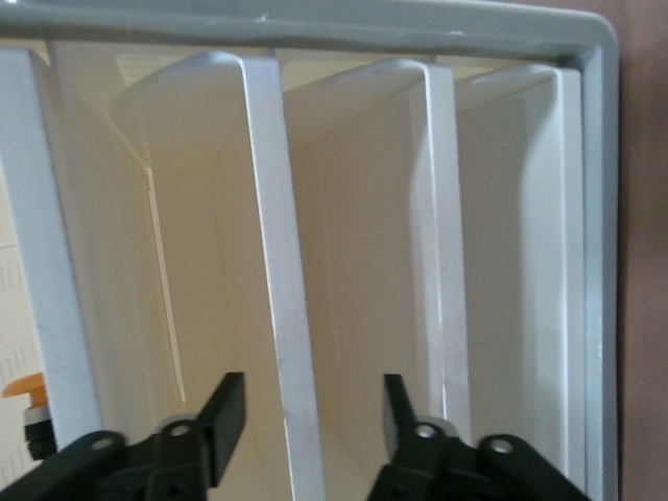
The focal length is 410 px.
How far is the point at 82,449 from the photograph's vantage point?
0.339 ft

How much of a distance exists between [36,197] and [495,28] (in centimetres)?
16.0

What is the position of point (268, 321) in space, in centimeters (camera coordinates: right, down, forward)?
(-2.3, 2.2, 13.4)

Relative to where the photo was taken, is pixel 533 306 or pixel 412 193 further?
pixel 533 306

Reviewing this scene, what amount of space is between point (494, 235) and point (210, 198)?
1.018ft

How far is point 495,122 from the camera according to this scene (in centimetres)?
21.2

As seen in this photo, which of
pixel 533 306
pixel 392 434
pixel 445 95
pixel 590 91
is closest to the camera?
pixel 392 434

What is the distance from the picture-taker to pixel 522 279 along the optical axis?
211 millimetres

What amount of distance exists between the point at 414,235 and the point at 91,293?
0.120 meters

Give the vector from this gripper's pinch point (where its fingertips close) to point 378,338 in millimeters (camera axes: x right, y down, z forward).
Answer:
(33, -17, 56)

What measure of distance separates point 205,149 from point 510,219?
0.219m

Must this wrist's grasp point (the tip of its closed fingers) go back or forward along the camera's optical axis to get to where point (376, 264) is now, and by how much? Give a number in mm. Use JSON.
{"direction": "forward", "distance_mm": 48}

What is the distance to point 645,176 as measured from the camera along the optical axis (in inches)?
6.76

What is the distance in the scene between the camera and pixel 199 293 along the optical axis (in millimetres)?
440

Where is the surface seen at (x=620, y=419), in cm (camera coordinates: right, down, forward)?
(13.7, 8.0, 19.4)

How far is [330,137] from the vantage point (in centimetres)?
25.0

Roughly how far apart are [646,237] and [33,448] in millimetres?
257

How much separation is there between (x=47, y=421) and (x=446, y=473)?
0.139 m

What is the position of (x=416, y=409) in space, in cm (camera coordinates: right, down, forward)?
(3.7, 7.1, 18.5)

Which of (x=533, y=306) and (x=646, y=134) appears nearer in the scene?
(x=646, y=134)

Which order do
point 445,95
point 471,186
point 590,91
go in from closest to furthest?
point 445,95
point 590,91
point 471,186

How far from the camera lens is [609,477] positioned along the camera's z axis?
19.5 cm

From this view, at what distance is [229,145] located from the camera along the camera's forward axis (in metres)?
0.279

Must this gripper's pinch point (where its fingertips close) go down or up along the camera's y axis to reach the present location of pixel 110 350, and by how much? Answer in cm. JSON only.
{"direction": "up", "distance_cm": 3.1}

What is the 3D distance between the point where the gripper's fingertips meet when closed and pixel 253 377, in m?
0.033

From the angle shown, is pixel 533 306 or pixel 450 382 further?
pixel 533 306

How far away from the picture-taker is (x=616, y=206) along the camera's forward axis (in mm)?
179
